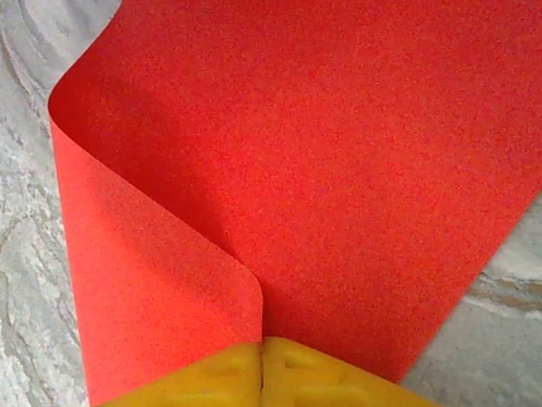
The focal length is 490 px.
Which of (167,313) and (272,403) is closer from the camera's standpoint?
(272,403)

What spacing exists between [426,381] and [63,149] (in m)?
0.097

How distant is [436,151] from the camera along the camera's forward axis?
0.080 m

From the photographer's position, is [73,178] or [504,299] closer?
[504,299]

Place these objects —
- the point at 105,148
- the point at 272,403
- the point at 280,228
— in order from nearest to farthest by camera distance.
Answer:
the point at 272,403 < the point at 280,228 < the point at 105,148

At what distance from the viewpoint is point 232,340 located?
10.0 centimetres

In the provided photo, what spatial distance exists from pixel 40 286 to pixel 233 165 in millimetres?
72

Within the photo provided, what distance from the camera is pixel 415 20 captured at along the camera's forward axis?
8.0 cm

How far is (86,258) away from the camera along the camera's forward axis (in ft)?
0.392

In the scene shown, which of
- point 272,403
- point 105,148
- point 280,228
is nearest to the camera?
point 272,403

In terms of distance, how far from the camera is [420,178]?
0.081 m

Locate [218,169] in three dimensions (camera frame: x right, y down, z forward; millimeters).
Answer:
(-11, -7, 100)

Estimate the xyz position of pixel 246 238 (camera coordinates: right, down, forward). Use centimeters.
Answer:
(-0.5, 0.7, 9.7)

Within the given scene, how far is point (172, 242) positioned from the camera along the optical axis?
0.346ft

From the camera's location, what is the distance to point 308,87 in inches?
3.54

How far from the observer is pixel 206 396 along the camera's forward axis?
7.2 centimetres

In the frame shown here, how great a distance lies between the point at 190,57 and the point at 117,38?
0.074 feet

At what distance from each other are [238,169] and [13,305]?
8.7cm

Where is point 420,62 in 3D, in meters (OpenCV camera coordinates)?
(0.024, -0.023, 0.080)

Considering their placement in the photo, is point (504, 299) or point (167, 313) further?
point (167, 313)

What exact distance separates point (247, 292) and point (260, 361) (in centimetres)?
1.7

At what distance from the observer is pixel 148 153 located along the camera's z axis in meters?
0.109

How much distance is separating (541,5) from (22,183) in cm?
13.0
